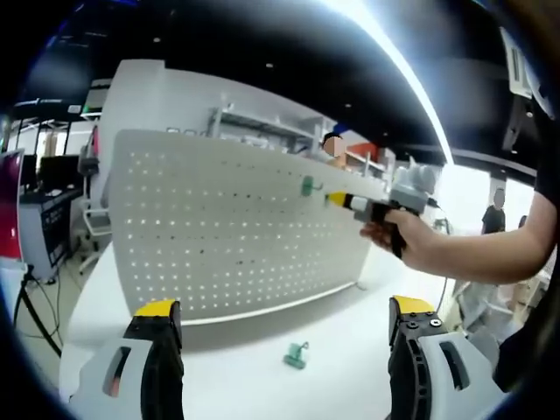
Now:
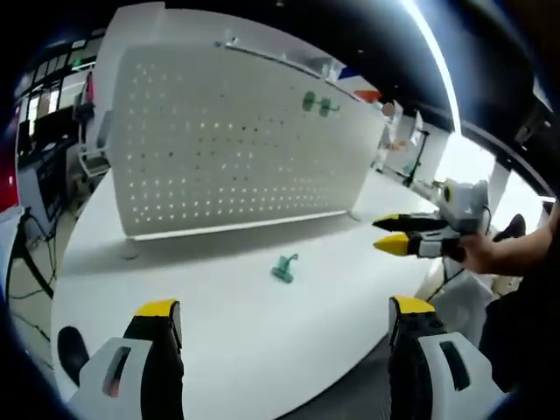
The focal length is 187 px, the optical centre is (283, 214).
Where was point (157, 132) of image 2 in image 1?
[158, 214]
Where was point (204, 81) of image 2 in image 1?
[202, 162]
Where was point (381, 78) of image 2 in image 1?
[371, 129]
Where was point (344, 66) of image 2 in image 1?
[335, 123]
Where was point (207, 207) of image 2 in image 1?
[214, 291]
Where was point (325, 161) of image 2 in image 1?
[329, 234]
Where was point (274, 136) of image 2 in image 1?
[276, 217]
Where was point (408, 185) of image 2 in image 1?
hidden
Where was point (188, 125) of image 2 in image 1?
[189, 209]
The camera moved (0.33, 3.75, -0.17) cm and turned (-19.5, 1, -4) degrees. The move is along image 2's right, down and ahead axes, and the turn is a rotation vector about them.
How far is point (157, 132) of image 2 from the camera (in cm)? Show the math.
Same point in image 1: (158, 214)
Lens distortion: too large to triangulate
Depth by eye ≈ 22.9 cm
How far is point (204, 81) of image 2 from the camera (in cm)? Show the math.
Same point in image 1: (202, 162)
Lens distortion: too large to triangulate
Depth by eye ≈ 22.2 cm
